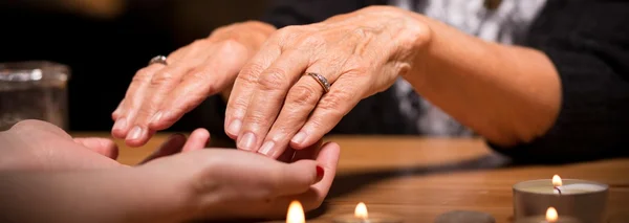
From where the picture was taken, the lit candle at column 560, row 186 is about 82.0 cm away.
Checking the surface at column 248, row 160 against the surface at column 494, row 59, the one with less depth is the surface at column 248, row 160.
The depth of the surface at column 575, row 97 is 112.9 cm.
The image puts the surface at column 468, row 53 at a depth of 104.2 cm.
